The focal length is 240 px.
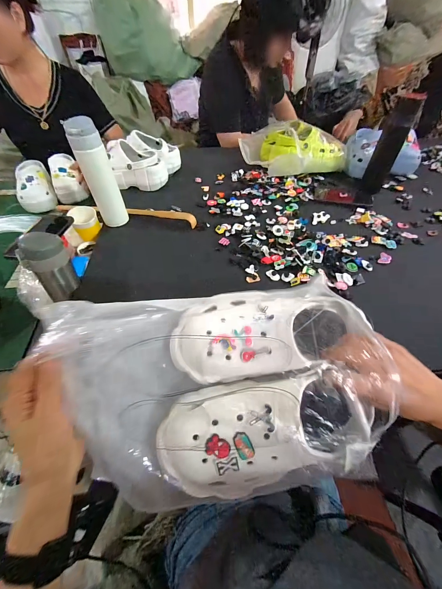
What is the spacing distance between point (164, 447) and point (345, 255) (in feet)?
1.70

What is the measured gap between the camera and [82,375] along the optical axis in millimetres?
256

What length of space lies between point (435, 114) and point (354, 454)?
1600 millimetres

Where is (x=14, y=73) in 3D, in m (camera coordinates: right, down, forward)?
(-0.727, -0.778, 0.852)

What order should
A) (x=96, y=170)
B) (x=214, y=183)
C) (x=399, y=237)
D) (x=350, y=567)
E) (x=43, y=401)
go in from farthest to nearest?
(x=214, y=183) → (x=399, y=237) → (x=96, y=170) → (x=350, y=567) → (x=43, y=401)

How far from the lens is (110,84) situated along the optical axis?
180.4 centimetres

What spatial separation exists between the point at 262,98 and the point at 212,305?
3.859 ft

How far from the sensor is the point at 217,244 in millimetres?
584

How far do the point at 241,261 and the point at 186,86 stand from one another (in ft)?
7.31

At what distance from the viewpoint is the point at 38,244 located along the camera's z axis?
0.42 m

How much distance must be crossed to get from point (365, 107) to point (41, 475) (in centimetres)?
173.3

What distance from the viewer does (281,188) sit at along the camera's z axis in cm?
75.3

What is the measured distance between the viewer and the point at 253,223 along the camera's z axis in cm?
64.5

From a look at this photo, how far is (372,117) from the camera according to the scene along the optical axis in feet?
3.97

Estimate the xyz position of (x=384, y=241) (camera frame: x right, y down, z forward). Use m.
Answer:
(0.396, -0.128, 0.585)

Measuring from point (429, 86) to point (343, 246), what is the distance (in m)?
1.19

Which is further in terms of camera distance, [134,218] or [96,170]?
[134,218]

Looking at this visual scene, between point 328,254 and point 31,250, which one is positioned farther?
point 328,254

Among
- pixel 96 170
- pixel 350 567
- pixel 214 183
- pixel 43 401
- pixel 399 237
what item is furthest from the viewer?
pixel 214 183

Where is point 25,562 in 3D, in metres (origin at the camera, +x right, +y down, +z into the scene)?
(-0.171, 0.235, 0.211)

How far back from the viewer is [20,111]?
0.94m

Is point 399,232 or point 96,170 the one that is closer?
point 96,170

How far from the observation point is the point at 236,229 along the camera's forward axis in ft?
2.05
